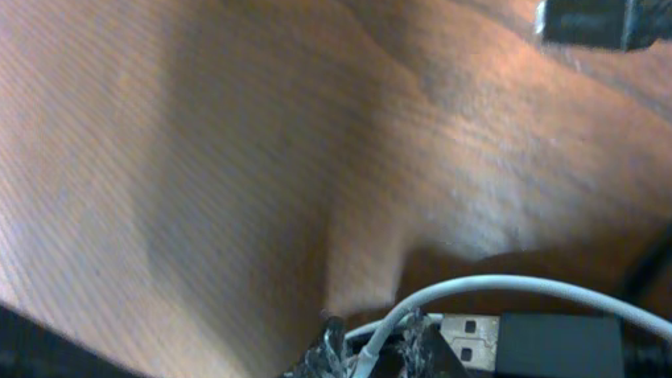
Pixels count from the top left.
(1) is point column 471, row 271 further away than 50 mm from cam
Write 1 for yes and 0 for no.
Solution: 1
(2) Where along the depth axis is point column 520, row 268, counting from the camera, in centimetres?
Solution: roughly 9.1 cm
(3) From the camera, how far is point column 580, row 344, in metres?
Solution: roughly 0.080 m
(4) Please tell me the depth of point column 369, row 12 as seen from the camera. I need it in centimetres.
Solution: roughly 11.7 cm
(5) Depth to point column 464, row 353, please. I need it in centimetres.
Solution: roughly 9.4 cm
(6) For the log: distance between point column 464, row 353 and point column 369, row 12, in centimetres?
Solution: roughly 9.1 cm
